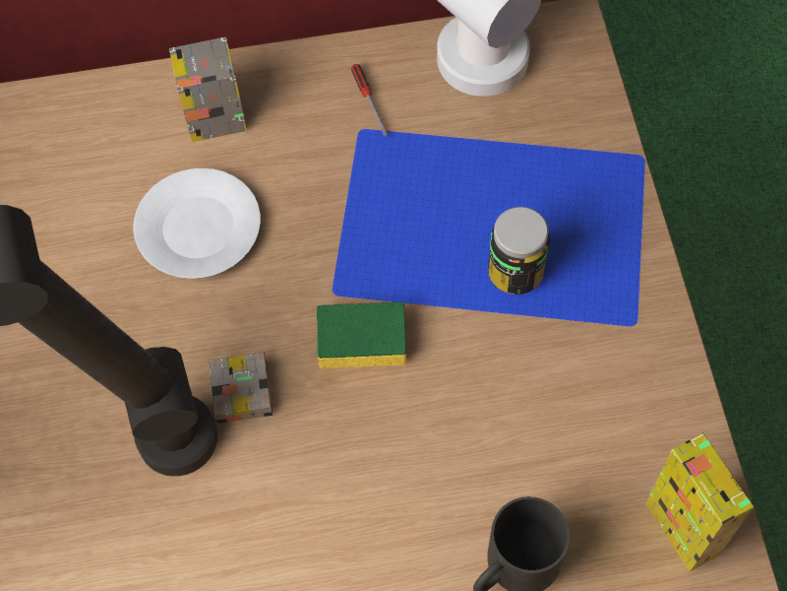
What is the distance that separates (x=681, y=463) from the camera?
4.440 ft

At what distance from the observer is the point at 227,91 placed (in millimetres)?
1682

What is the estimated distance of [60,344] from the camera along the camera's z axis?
1.224 meters

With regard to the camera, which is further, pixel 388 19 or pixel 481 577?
pixel 388 19

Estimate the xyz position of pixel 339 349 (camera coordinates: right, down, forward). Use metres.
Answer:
(-0.065, 0.065, 1.578)

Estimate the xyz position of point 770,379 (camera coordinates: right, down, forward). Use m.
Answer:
(0.715, 0.159, 2.473)

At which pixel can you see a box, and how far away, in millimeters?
[697, 501], 1358 millimeters

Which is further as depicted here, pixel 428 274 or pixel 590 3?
pixel 590 3

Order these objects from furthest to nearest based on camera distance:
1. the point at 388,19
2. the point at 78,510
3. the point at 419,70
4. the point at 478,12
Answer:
the point at 388,19 → the point at 419,70 → the point at 478,12 → the point at 78,510

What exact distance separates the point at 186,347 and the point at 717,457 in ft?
2.167

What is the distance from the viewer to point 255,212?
1.692 m

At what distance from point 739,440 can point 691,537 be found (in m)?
1.041

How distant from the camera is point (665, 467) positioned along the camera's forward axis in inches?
55.23

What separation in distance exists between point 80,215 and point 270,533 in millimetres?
507

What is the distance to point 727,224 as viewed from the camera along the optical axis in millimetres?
2629

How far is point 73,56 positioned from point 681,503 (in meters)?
1.226

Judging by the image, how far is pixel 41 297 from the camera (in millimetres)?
1118

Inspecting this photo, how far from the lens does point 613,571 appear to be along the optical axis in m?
1.485
